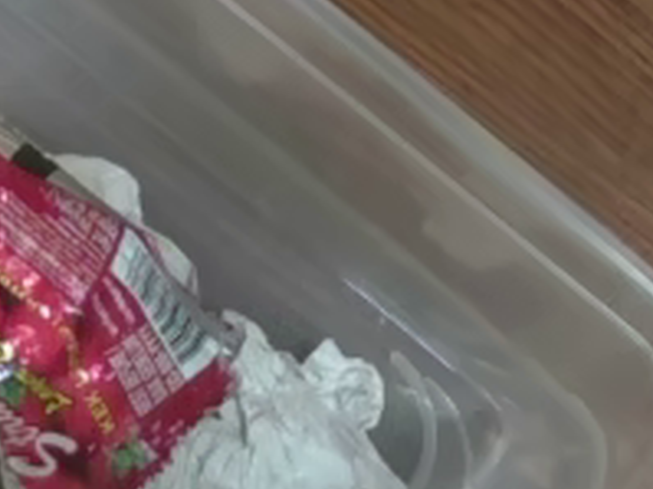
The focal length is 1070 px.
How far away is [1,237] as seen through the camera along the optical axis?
0.244 metres

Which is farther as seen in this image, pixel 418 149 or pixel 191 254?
pixel 191 254

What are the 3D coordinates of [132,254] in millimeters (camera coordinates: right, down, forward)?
(-44, 2, 240)

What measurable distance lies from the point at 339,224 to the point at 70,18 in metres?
0.095

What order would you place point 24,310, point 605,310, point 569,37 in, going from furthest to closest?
point 569,37 > point 24,310 > point 605,310

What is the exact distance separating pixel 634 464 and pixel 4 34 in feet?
0.680

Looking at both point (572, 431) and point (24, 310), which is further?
point (572, 431)

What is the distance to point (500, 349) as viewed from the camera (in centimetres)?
28.8

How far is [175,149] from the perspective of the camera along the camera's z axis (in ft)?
0.974

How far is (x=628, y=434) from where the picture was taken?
286 mm

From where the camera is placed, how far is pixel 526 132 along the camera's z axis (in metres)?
0.310

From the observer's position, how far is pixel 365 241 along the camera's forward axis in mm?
294

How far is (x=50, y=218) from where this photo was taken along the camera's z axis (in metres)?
0.240

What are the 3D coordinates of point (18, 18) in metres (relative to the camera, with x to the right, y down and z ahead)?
(-0.087, -0.063, 0.300)

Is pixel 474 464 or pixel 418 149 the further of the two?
pixel 474 464

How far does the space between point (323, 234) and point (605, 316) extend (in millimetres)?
105

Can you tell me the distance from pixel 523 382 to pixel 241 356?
78mm

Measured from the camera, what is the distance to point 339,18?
0.654ft

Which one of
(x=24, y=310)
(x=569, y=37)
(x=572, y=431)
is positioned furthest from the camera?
(x=569, y=37)

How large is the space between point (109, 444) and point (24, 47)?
0.408 feet

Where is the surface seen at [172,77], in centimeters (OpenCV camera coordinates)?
(-4.3, -4.6, 30.0)

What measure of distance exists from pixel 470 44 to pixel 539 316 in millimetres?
83

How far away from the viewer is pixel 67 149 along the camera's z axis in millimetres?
294
